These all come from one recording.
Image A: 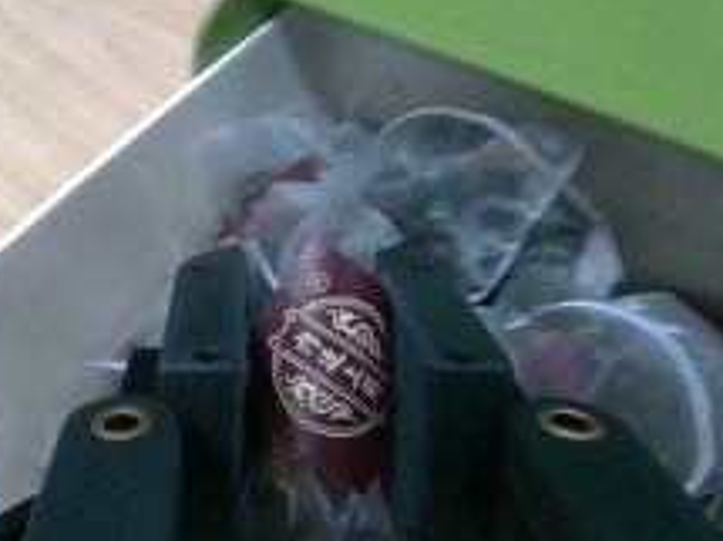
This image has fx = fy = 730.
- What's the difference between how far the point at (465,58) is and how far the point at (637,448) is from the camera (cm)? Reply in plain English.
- Taking the point at (637,448) as the reference, the point at (465,58) is farther away by 7.1cm.
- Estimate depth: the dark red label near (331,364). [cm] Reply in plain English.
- Measured from the camera, the dark red label near (331,364) is 8.6cm away.
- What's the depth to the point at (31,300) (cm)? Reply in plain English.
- The point at (31,300) lies at roughly 13.8cm from the camera.
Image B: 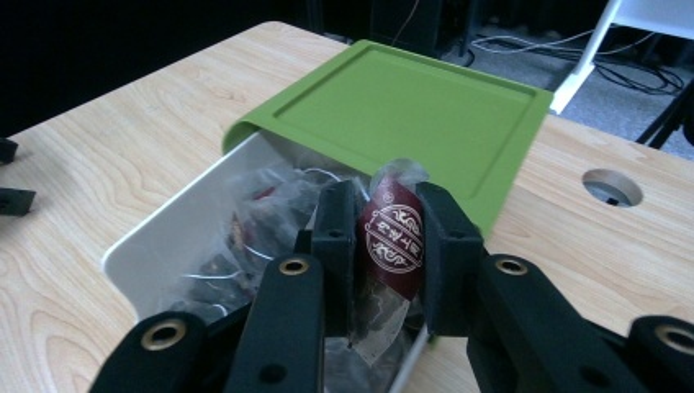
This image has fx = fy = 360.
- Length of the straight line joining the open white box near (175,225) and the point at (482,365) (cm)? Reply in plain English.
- The vector from the open white box near (175,225) to the point at (482,365) has a length of 16.0cm.
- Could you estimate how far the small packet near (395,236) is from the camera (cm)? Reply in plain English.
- The depth at the small packet near (395,236) is 8.6cm.
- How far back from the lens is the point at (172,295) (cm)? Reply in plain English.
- The range from the camera to the point at (172,295) is 18.6cm.
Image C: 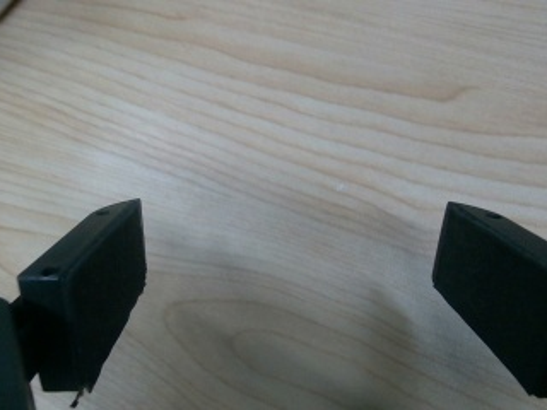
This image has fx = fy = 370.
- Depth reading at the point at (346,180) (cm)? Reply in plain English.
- The z-distance from the camera to the point at (346,180) is 13.6cm.
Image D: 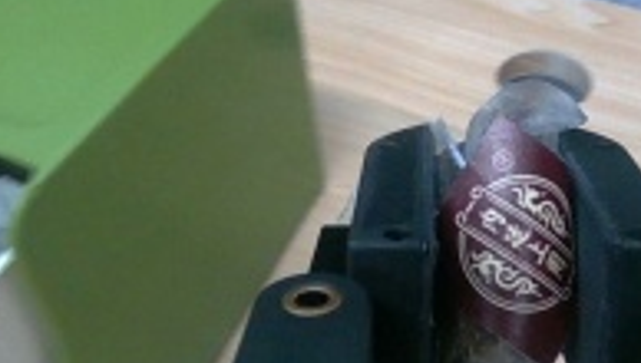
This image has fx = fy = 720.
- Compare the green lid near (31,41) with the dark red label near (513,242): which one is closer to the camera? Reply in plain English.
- Looking at the green lid near (31,41) and the dark red label near (513,242), the camera sits closer to the dark red label.
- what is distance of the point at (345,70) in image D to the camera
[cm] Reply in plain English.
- From where the picture was taken, the point at (345,70) in image D is about 39.2cm away.
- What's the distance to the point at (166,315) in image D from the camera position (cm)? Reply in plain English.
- From where the picture was taken, the point at (166,315) in image D is about 23.8cm away.
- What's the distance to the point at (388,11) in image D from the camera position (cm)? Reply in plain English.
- The depth at the point at (388,11) in image D is 42.6cm.
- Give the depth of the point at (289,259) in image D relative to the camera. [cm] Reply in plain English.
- Measured from the camera, the point at (289,259) in image D is 30.9cm away.
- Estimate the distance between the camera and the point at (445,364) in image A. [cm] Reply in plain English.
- The point at (445,364) in image A is at a depth of 7.7cm.
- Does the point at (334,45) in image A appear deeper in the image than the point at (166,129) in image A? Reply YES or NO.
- YES
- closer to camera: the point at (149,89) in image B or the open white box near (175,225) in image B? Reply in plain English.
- Looking at the point at (149,89) in image B and the open white box near (175,225) in image B, what sits nearer the lens is the open white box near (175,225) in image B.
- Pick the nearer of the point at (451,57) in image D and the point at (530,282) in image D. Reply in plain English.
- Of the point at (530,282) in image D and the point at (451,57) in image D, the one nearer the lens is the point at (530,282) in image D.
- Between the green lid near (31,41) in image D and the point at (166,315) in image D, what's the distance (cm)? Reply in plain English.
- A straight line from the green lid near (31,41) in image D to the point at (166,315) in image D would be 9.2cm long.
